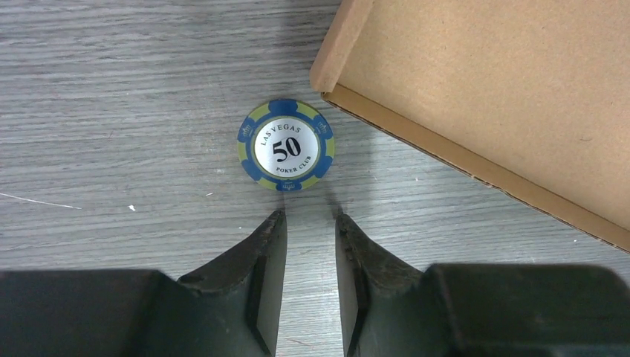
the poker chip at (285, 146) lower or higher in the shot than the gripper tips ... higher
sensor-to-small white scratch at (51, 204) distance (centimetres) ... 14
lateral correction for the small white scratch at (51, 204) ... left
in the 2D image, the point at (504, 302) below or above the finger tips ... below
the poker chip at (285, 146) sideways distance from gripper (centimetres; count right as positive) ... -1
